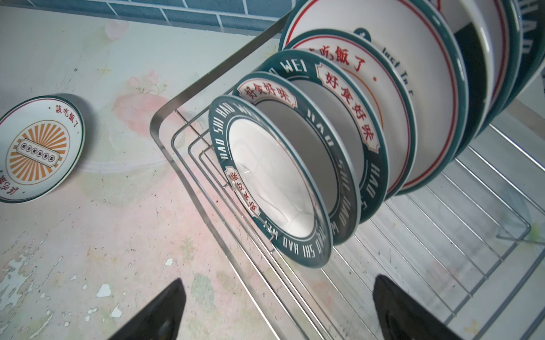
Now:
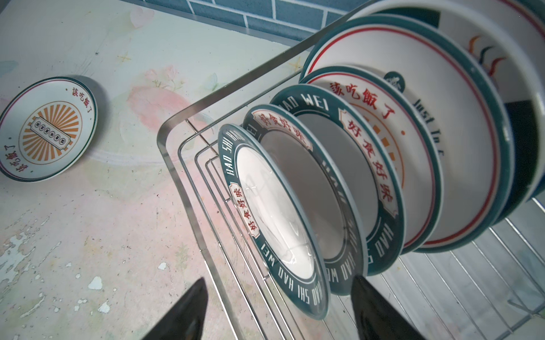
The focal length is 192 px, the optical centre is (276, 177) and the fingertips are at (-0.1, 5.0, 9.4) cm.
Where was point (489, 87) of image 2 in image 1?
[441, 21]
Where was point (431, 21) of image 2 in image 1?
out of view
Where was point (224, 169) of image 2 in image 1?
[218, 154]
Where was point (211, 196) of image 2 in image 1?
[209, 184]
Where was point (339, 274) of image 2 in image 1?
[339, 224]
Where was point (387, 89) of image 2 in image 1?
[356, 40]
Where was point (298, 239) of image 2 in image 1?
[298, 209]
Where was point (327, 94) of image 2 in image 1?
[304, 53]
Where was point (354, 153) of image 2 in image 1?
[335, 107]
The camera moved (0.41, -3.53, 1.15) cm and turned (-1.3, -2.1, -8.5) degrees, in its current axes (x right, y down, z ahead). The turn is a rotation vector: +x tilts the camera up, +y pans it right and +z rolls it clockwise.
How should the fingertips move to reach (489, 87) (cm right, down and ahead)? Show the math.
Match in image 1: (441, 21)
Lens distortion: small, but non-square pixels can throw off triangulation
Depth ≈ 10.4 cm
Right of the camera ≈ 11.5 cm
Down from the camera ≈ -4.7 cm
Offset = (right, down, depth) - fingertips = (11.5, -4.7, 10.4) - (-0.1, 5.0, 9.4) = (11.6, -9.7, 1.0) cm
Between the fingers? no
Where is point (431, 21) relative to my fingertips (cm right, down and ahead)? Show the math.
Match in image 1: out of view, so can't triangulate
Depth ≈ 11.9 cm
Right of the camera ≈ 9.6 cm
Down from the camera ≈ -9.1 cm
Offset = (right, down, depth) - fingertips = (9.6, -9.1, 11.9) - (-0.1, 5.0, 9.4) = (9.7, -14.1, 2.5) cm
Between the fingers? no
